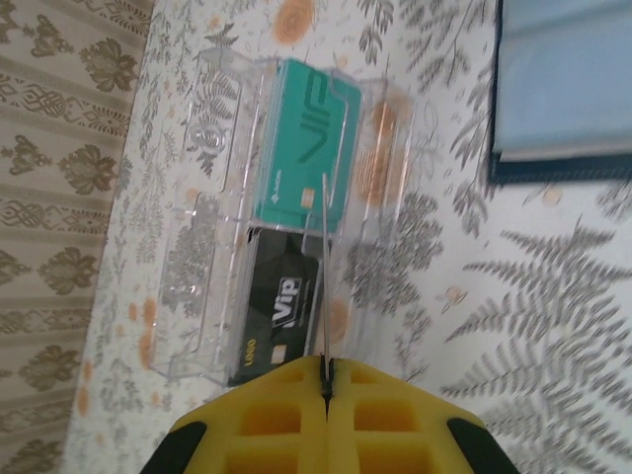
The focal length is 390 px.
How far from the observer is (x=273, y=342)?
23.1 centimetres

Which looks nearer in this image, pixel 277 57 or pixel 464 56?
pixel 464 56

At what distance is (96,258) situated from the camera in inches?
21.55

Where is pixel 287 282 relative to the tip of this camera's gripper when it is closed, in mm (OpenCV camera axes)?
(-21, -7, 139)

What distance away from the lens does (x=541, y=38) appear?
19.9 centimetres

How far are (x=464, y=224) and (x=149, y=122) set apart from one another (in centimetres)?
40.4

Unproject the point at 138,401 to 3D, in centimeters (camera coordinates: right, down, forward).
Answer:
(-20.1, 18.2, 42.4)

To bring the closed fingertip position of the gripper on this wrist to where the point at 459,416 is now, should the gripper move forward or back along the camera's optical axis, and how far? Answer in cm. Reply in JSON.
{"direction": "back", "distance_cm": 2.9}

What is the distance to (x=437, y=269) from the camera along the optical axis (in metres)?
0.23

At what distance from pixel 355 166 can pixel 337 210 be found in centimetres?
4.5

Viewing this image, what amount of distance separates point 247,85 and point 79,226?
0.34 m

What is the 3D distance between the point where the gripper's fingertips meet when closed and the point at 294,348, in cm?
15.2

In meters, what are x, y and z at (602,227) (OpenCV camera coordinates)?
(0.136, -0.005, 0.183)

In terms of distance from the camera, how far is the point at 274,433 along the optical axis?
0.240 ft

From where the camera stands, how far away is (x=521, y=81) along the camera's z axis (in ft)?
0.66

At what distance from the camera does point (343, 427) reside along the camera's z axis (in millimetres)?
62

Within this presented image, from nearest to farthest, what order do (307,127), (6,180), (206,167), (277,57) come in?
(307,127) < (277,57) < (206,167) < (6,180)

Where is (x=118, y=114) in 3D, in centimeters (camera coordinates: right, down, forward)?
(-27.7, -17.1, 52.8)

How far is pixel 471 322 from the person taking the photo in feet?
0.71

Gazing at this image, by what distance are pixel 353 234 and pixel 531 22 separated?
15.9 centimetres

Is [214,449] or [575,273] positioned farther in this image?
[575,273]

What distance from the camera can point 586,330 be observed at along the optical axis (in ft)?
0.60

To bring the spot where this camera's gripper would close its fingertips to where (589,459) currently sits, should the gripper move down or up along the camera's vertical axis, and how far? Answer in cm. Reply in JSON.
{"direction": "down", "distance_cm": 6.9}

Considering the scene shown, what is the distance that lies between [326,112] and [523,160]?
0.373ft

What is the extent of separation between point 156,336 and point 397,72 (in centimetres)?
35.1

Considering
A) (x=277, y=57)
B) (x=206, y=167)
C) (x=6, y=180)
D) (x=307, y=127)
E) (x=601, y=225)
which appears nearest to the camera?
(x=601, y=225)

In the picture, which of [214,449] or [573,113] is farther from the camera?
[573,113]
